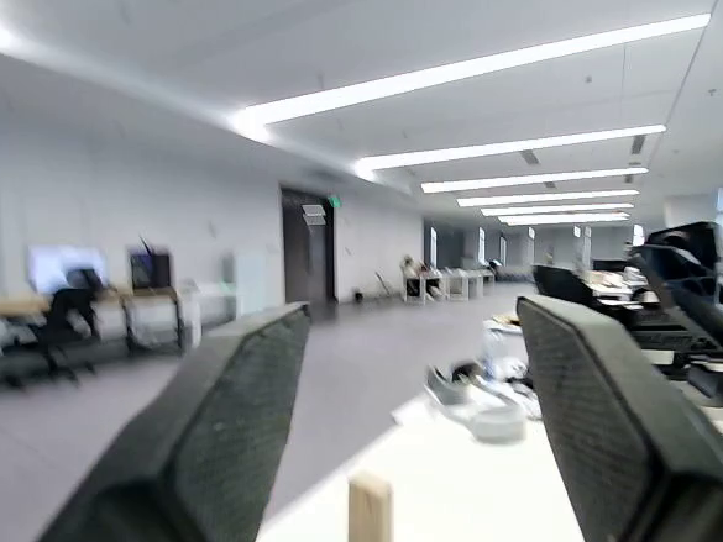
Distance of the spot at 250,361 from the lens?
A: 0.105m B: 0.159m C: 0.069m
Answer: C
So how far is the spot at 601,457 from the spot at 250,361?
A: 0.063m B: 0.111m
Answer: A
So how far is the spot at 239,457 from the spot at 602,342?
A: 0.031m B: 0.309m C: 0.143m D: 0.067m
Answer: D
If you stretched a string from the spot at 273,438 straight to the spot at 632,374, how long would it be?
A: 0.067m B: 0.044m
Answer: A
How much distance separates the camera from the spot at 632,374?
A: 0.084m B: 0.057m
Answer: B
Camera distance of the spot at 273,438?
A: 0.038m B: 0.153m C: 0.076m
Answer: C
